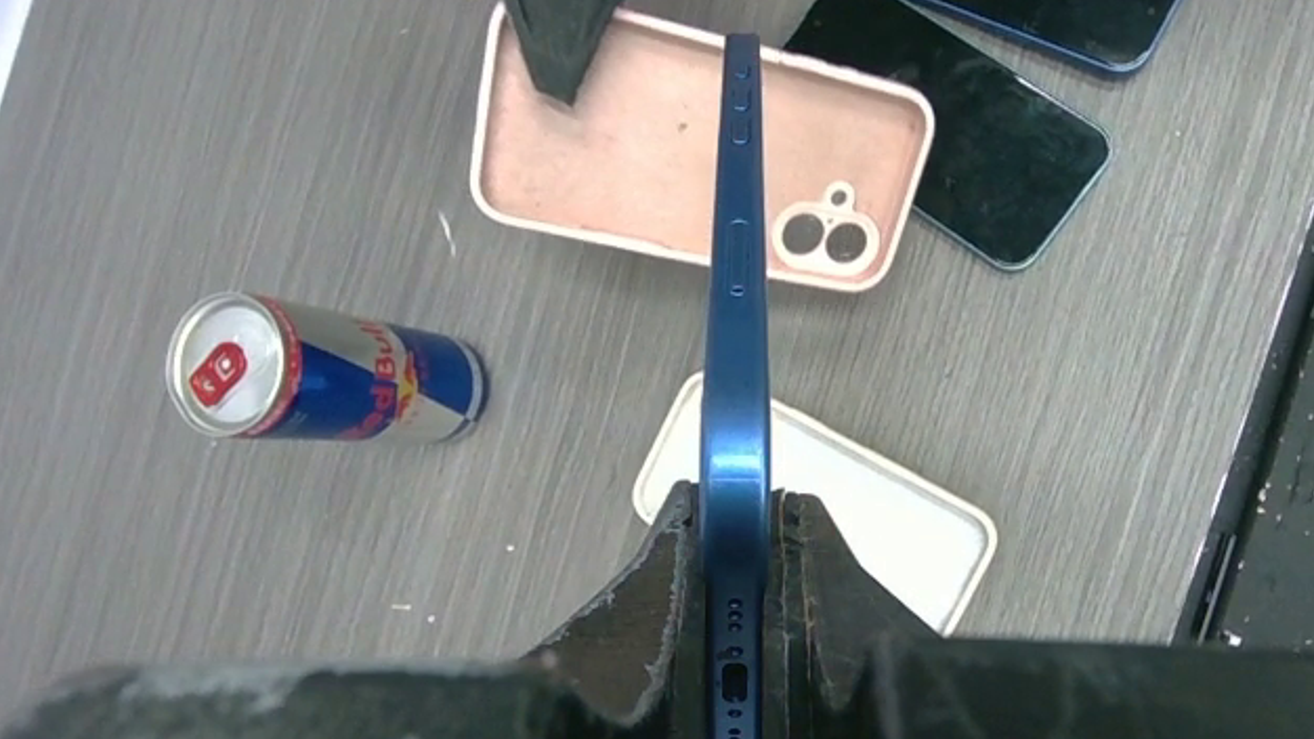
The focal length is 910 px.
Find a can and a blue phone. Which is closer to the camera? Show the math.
Can: at (288, 368), depth ≈ 31.8 cm
Blue phone: at (733, 404), depth ≈ 10.3 cm
Compare the depths: 10.3 < 31.8
Closer to the camera: blue phone
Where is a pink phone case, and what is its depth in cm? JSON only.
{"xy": [592, 173], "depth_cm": 30.8}
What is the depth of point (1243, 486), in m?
0.35
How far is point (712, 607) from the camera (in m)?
0.10
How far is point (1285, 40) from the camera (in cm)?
36.0
